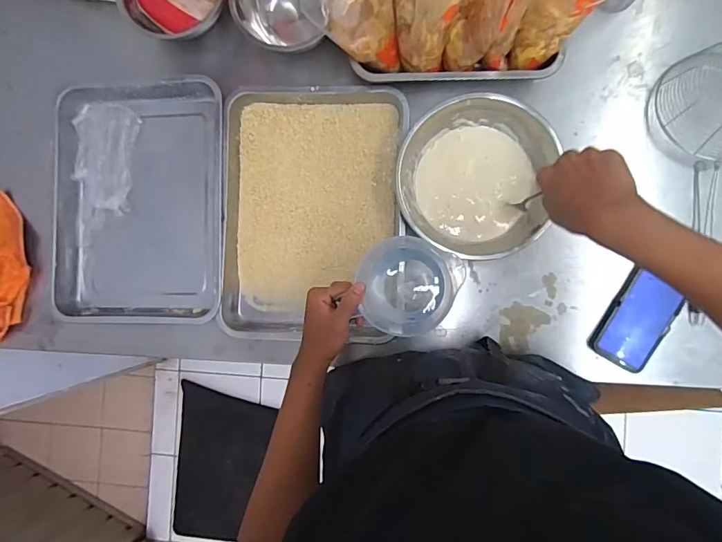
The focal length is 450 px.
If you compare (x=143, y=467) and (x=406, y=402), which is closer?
(x=406, y=402)

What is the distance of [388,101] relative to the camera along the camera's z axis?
71.4cm

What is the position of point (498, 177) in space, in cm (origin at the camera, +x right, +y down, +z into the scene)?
(21.3, -14.6, 70.1)

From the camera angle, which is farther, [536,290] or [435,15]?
[536,290]

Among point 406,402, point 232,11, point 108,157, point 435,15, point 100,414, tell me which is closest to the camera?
point 406,402

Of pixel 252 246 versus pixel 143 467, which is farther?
pixel 143 467

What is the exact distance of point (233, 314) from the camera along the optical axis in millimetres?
716

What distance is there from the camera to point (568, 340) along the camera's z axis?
0.695m

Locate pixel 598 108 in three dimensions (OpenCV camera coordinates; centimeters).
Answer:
(37.8, -25.9, 71.9)

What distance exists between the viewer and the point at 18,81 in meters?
0.816

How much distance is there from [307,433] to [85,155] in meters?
0.596

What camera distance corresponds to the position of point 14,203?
0.784 metres

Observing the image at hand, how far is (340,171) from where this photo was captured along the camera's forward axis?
721 mm

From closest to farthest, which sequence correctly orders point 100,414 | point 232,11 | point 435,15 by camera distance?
1. point 435,15
2. point 232,11
3. point 100,414

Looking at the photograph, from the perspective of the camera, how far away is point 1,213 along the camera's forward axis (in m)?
0.778

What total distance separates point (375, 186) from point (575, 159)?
1.044ft

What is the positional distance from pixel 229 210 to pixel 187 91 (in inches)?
8.46

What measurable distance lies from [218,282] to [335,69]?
0.434 meters

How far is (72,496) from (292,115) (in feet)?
5.694

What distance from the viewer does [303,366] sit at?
1.842ft

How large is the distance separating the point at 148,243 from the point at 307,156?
0.314m

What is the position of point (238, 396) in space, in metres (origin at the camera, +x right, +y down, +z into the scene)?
(-0.438, 0.448, 1.612)

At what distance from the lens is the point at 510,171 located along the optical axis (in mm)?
697
